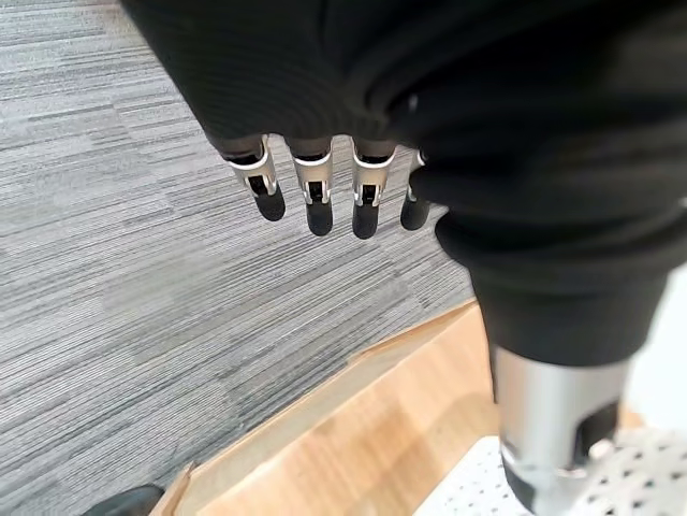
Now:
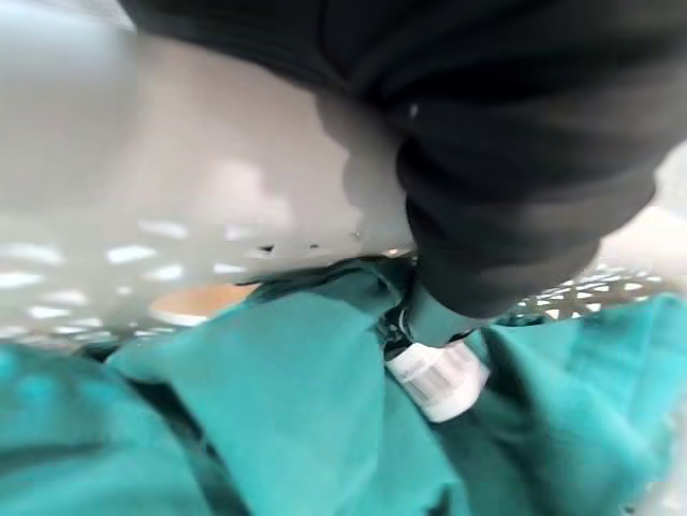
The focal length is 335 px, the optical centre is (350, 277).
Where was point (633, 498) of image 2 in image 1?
out of view
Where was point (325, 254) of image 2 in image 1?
out of view
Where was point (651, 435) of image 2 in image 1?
out of view
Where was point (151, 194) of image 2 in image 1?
out of view
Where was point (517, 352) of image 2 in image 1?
out of view
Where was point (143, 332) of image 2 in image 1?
out of view
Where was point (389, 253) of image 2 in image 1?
out of view
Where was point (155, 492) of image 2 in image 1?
out of view
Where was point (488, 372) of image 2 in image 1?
out of view
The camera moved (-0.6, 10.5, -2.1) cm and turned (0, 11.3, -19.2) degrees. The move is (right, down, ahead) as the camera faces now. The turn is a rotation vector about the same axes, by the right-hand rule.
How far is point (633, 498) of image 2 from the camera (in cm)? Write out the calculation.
Same point in image 1: out of view, so can't triangulate
Estimated depth ≈ 11.1 cm
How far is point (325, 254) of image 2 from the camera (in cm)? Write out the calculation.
Same point in image 1: out of view, so can't triangulate
Estimated depth ≈ 9.5 cm
